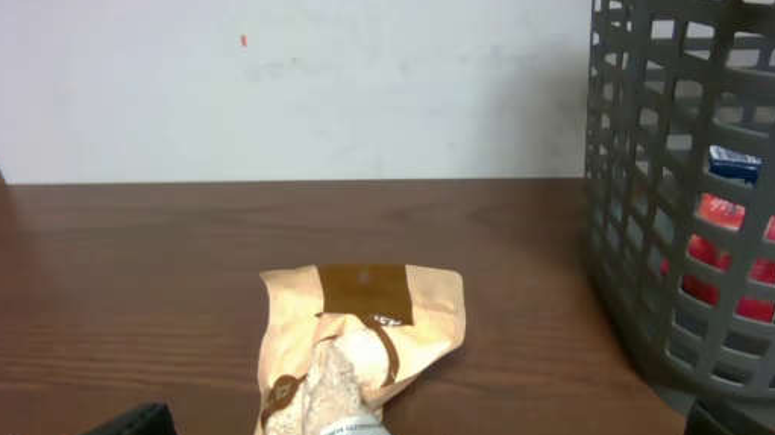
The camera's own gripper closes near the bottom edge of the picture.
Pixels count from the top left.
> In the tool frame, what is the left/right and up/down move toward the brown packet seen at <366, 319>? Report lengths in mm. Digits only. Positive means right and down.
-28, 111
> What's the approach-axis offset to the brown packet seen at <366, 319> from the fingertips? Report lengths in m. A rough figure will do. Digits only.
0.21
